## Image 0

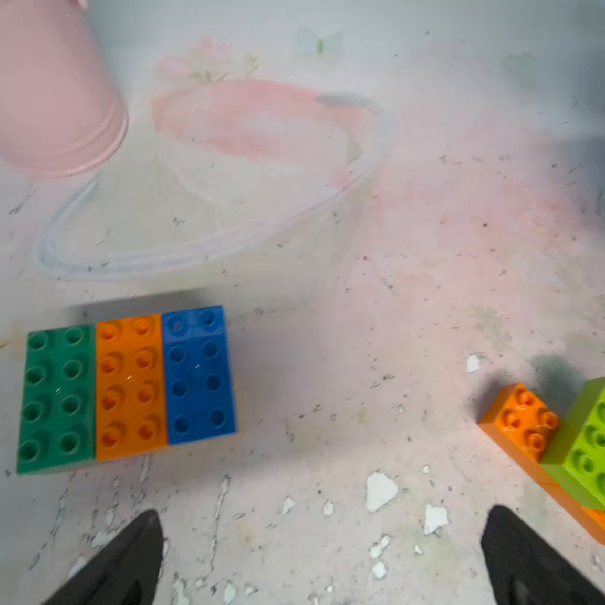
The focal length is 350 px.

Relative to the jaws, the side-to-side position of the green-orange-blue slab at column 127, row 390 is 10cm to the left.
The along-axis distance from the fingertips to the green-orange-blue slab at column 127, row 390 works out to 8cm.
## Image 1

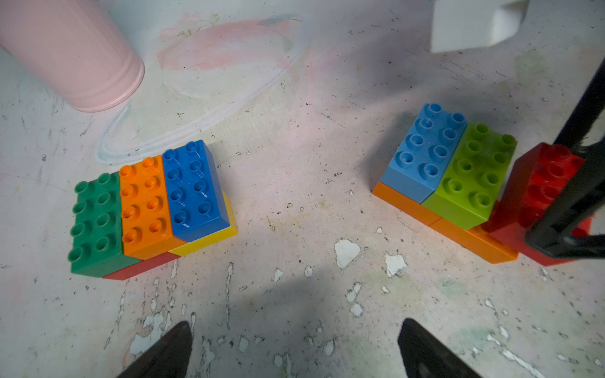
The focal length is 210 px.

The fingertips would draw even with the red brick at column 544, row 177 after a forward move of 5cm.
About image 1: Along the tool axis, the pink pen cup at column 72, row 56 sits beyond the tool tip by 16cm.
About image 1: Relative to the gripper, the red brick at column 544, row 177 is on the right.
